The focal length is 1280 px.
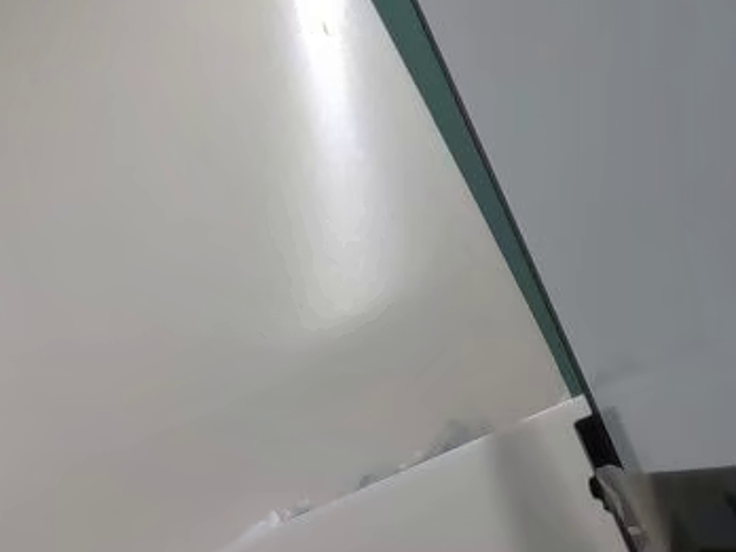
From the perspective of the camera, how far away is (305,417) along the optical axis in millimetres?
1200

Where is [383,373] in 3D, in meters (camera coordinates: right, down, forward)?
(0.015, 0.092, 1.205)

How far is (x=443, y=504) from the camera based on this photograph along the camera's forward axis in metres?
1.03

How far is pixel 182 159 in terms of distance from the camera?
1.35m

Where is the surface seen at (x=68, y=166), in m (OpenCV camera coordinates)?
(-0.316, -0.116, 1.373)

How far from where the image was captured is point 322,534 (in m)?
1.04

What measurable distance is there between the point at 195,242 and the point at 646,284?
738 mm

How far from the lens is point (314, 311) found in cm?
124.8

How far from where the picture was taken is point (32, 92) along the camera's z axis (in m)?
1.42

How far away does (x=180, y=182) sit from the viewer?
1341 millimetres

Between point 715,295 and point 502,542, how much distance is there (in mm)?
509

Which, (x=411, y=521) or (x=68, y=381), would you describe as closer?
(x=411, y=521)

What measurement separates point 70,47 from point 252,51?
0.681 ft

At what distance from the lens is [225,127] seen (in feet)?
4.46

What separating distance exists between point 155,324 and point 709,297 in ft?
2.63

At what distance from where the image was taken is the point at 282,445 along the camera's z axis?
1193 mm

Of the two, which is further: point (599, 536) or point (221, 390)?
point (221, 390)

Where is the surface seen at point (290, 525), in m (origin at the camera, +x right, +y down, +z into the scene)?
(-0.064, 0.206, 1.051)

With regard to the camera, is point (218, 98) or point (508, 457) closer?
point (508, 457)

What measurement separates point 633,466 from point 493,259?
0.46 meters

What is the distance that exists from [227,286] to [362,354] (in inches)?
6.32
